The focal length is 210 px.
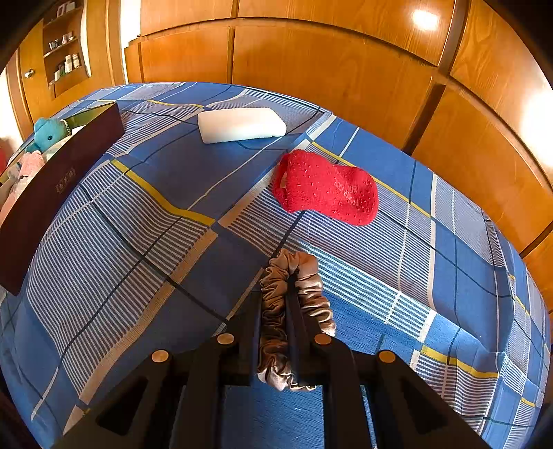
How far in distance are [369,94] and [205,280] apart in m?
0.355

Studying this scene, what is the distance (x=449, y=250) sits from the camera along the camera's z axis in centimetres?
17.3

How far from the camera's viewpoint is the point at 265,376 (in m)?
0.095

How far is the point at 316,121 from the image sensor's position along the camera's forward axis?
9.54 inches

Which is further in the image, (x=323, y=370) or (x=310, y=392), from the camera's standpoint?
(x=310, y=392)

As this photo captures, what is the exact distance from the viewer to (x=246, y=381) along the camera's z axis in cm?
6.4

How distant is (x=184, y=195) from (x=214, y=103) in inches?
8.34

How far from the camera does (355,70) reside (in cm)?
23.8

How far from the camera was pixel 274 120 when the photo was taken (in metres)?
0.222

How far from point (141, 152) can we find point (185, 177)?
0.266 feet

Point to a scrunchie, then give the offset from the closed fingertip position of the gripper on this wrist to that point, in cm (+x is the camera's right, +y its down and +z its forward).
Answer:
(273, 315), offset (0.0, 0.4, -1.9)

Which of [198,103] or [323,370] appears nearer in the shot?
[323,370]

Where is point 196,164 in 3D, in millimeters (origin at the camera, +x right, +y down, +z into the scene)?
(-72, -73, 185)

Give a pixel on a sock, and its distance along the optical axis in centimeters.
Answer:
(324, 190), 15.2 centimeters

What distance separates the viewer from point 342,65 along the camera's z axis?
24.2 centimetres

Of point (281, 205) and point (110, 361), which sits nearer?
point (110, 361)

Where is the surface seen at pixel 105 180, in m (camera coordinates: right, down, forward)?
(-0.167, -0.062, 0.159)

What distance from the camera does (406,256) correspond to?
159 mm

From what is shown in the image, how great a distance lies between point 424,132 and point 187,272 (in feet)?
1.254
